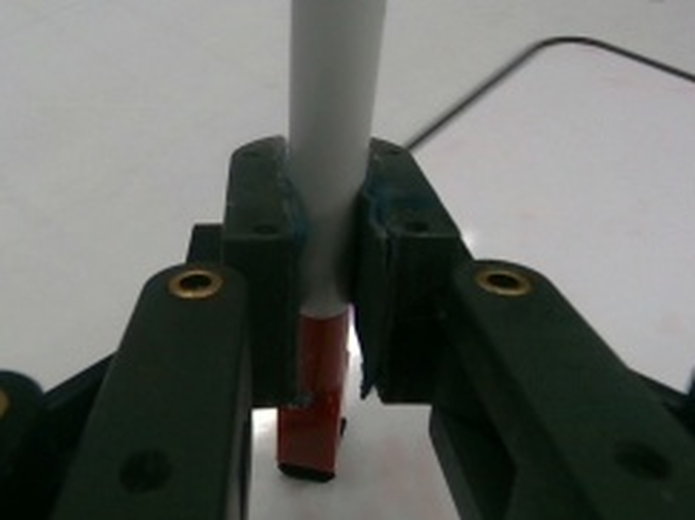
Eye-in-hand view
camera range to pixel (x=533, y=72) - 21.8 cm
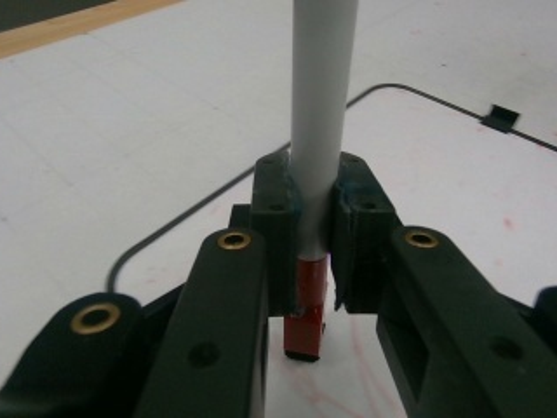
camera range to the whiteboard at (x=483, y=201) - 17.0 cm
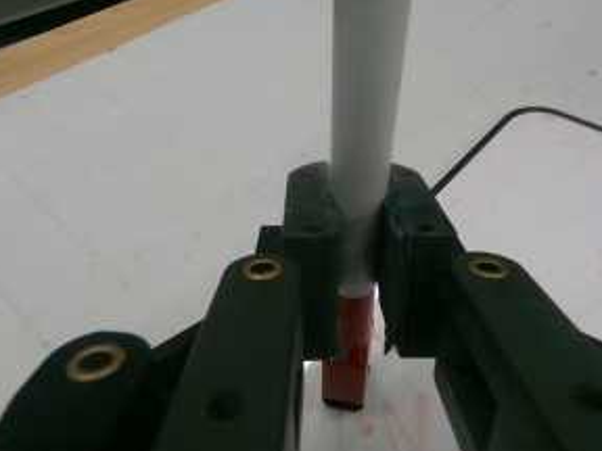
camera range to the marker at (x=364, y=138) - 8.6 cm
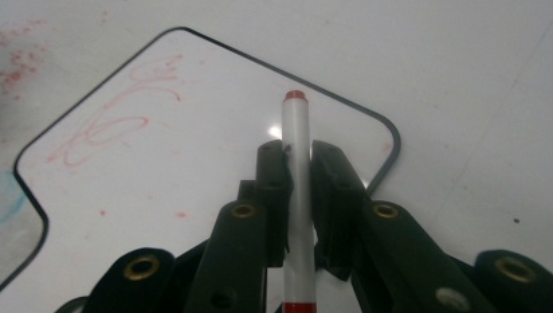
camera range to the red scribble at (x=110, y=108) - 20.3 cm
